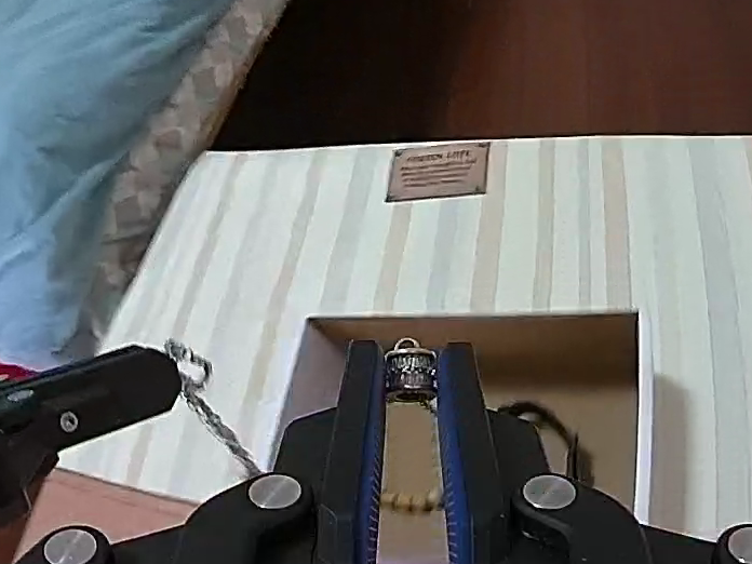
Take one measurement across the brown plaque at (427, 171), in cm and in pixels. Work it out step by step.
Actual size: about 7.3 cm
Opposite edges: (389, 175), (487, 167)
Apparent size = sqrt((487 - 389)^2 + (175 - 167)^2) = 98 px
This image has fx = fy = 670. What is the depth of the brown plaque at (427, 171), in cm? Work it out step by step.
Depth = focal length * actual size / apparent size = 670 * 7.3 / 98 = 49.9 cm
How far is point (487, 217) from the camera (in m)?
0.438
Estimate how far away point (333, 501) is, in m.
0.077
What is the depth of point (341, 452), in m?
0.087
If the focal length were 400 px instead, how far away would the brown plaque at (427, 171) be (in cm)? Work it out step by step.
Depth = focal length * actual size / apparent size = 400 * 7.3 / 98 = 29.8 cm
